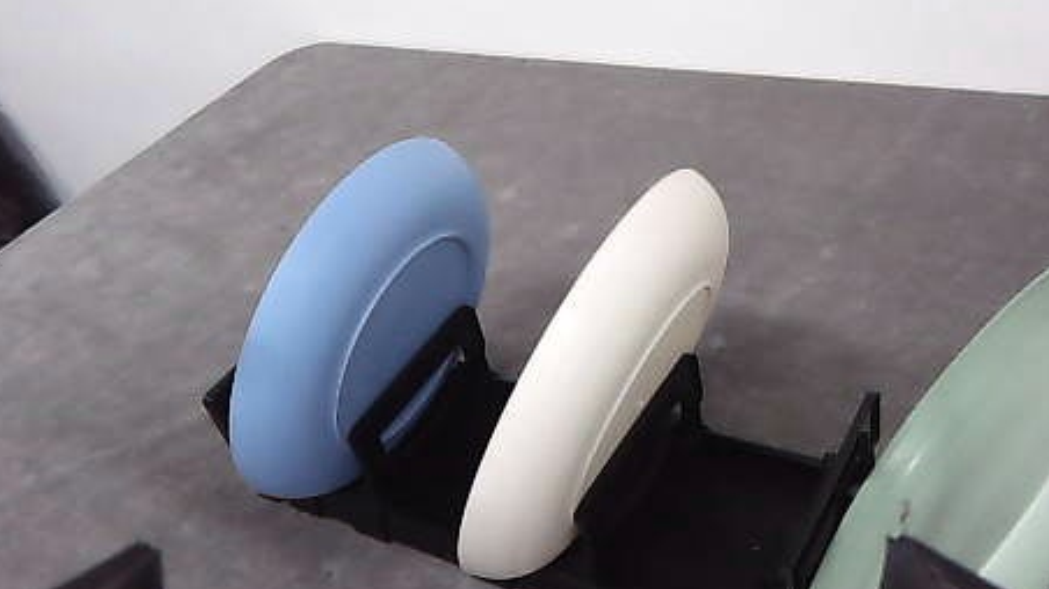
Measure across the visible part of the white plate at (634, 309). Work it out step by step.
True size ≈ 18.0 cm
Edges: (470, 572), (713, 191)
Apparent size = √((713 - 470)² + (572 - 191)²) = 452 px
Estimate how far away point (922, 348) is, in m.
0.565
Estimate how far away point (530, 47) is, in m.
0.957
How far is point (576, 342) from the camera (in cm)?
37.5
